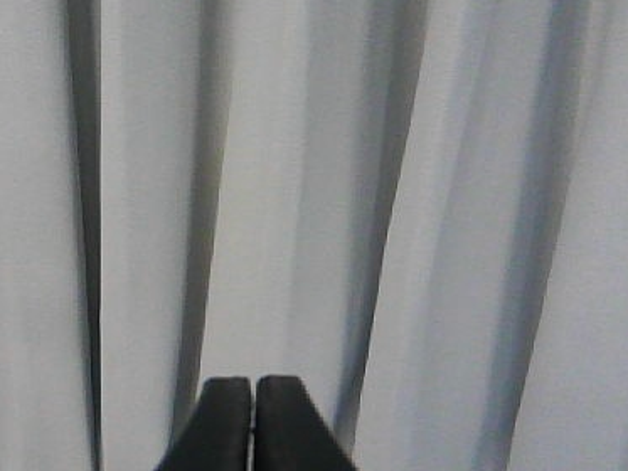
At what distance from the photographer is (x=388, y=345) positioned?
618 millimetres

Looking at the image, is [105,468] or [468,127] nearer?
[468,127]

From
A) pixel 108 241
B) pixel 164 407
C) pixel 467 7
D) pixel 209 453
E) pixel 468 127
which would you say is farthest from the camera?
pixel 164 407

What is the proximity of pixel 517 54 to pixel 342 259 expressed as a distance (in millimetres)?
186

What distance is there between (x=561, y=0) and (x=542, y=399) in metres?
0.275

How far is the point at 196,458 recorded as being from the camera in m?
0.088

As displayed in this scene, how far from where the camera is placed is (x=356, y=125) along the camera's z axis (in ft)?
1.918

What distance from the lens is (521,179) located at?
1.919 feet

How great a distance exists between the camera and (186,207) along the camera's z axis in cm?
62.9

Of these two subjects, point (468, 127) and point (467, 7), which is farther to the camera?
point (468, 127)

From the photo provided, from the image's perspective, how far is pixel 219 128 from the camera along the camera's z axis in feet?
2.005

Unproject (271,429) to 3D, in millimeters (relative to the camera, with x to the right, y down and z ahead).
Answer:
(-5, 22, 95)

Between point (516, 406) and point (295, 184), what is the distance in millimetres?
246

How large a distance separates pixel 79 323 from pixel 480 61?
0.378m

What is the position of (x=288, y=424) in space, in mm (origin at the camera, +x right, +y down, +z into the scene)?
(-3, 22, 96)

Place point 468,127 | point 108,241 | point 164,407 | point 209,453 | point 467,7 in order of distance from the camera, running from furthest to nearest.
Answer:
point 164,407
point 108,241
point 468,127
point 467,7
point 209,453

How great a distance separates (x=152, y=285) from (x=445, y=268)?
0.222 metres

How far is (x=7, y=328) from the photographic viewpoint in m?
0.681

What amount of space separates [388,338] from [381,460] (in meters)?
0.103

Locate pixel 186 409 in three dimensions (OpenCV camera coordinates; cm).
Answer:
(-10.8, 14.7, 69.5)

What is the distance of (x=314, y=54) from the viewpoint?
554 millimetres

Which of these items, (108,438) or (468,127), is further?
(108,438)

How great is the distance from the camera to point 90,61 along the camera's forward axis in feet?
2.036
